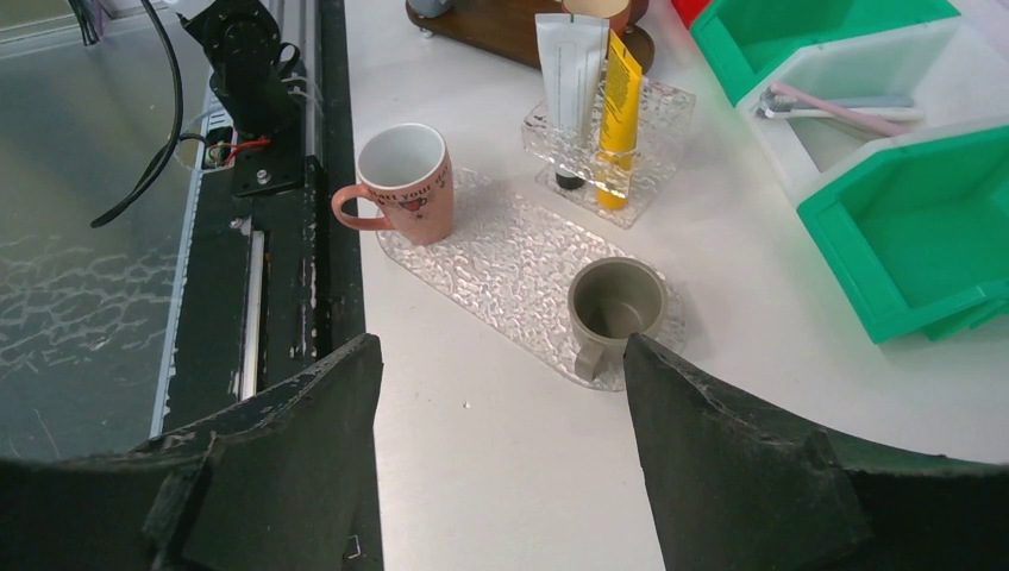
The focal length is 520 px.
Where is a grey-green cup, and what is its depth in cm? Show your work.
Pixel: (618, 294)
Endpoints: (574, 334), (657, 274)
Span in the image = √((657 - 574)² + (334 - 274)²) = 102 px
Physical span ≈ 7.1 cm
Distance = focal length × physical span / span in the image = 520 × 7.1 / 102 = 36.2 cm
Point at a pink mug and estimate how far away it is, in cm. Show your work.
Pixel: (405, 165)
Endpoints: (358, 169), (454, 193)
Span in the image = √((454 - 358)² + (193 - 169)²) = 99 px
Physical span ≈ 7.4 cm
Distance = focal length × physical span / span in the image = 520 × 7.4 / 99 = 38.9 cm
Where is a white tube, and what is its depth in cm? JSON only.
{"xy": [572, 36], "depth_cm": 34.4}
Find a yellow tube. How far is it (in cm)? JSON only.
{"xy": [618, 133], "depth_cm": 37.4}
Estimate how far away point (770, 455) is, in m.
0.07
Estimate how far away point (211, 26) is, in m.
0.43
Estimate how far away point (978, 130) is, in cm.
36.2
